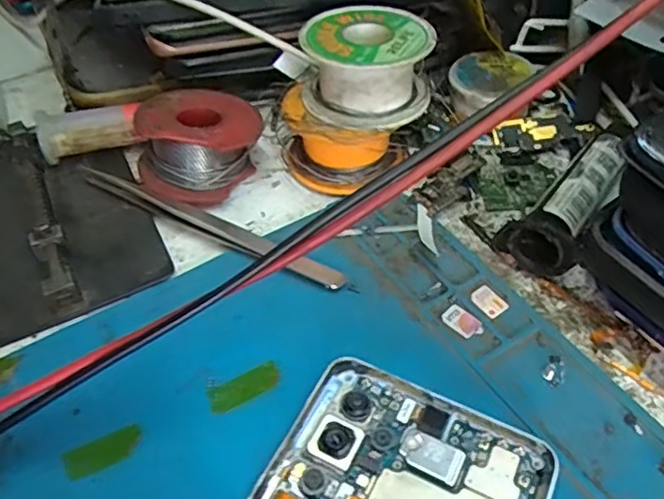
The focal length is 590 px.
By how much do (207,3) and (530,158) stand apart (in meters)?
0.168

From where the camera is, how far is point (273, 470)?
16.9cm

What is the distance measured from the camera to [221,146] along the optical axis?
0.243 meters

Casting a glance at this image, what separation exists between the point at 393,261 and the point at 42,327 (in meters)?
0.131

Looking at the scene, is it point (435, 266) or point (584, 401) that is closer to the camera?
point (584, 401)

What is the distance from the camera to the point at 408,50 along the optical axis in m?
0.227

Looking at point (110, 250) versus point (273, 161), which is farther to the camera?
point (273, 161)

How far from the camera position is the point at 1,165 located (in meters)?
0.276

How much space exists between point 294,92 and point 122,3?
3.90 inches

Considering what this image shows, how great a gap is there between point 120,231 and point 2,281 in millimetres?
47

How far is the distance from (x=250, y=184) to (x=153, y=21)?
3.55 inches

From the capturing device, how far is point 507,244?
21.8cm

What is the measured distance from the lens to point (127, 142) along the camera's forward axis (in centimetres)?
27.9

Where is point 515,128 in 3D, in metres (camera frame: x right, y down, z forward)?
(0.084, -0.055, 0.272)

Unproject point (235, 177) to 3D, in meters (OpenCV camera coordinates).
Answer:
(-0.042, -0.031, 0.257)

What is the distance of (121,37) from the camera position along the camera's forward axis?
0.287 meters

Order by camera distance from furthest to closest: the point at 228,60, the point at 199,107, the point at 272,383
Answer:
the point at 228,60 > the point at 199,107 > the point at 272,383

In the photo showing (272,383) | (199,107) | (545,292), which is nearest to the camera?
(272,383)

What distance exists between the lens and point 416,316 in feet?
0.696

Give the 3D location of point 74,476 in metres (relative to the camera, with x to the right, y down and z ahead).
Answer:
(-0.077, 0.068, 0.179)

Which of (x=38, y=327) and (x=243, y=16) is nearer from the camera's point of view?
(x=38, y=327)

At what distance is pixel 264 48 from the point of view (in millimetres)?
284
